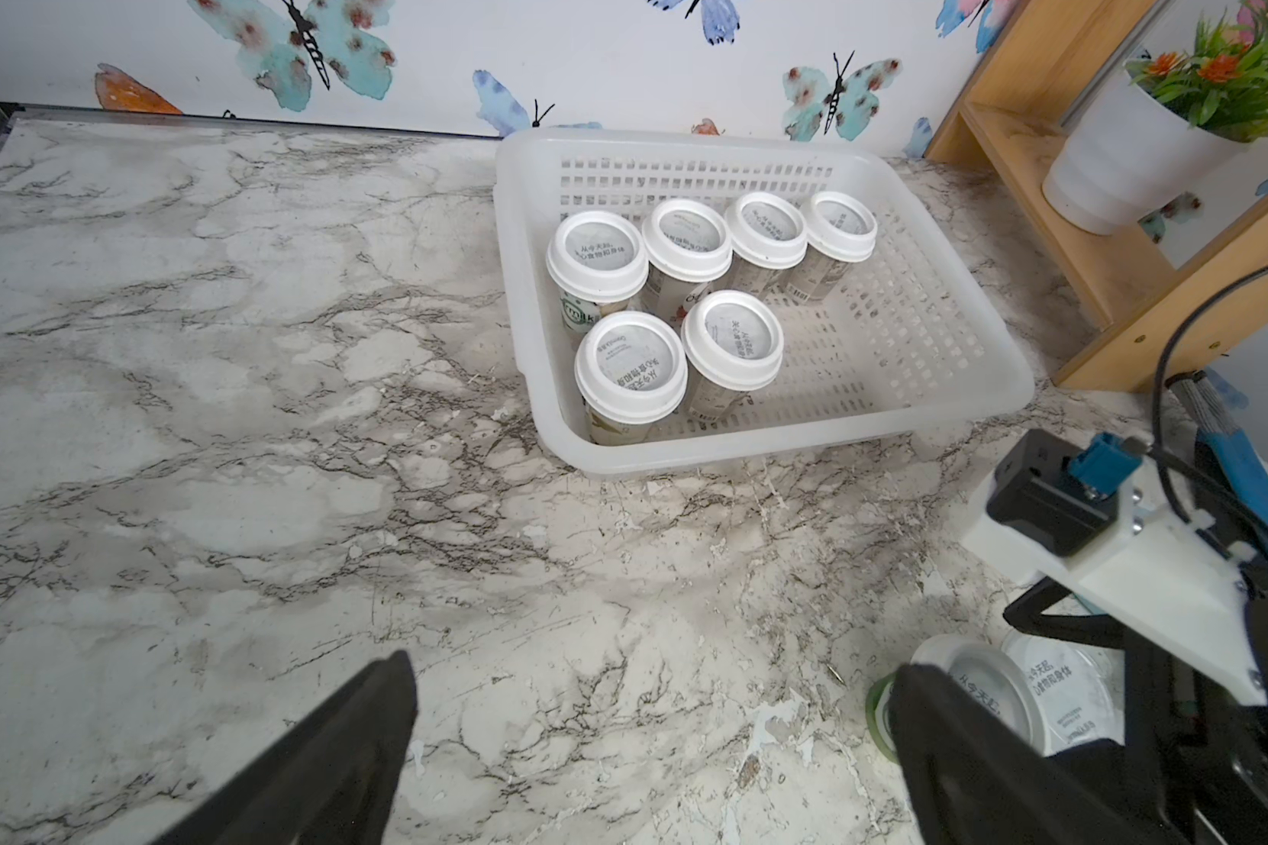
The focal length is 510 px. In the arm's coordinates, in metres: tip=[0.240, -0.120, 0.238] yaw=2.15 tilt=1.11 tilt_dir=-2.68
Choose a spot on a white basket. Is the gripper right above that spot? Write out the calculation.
White basket: pixel (905, 356)
Going straight down, the gripper lands at: (557, 755)
Offset right in the picture ~ 0.248 m
Offset up in the picture ~ 0.250 m
Picture right, in the arm's axes = (cos(yaw), sin(yaw)) = (cos(2.15), sin(2.15)) = (-0.547, 0.837)
Picture up, in the arm's axes = (-sin(yaw), cos(yaw)) = (-0.837, -0.547)
Move = offset right * picture right + offset up * picture up = 0.248 * (-0.547, 0.837) + 0.250 * (-0.837, -0.547) = (-0.345, 0.071) m
Target = tip + move = (0.240, -0.120) + (-0.345, 0.071) = (-0.105, -0.049) m
Length of the move = sqrt((-0.345)**2 + 0.071**2) = 0.352 m
Lined up (within 0.02 m)? 0.352 >= 0.02, so no
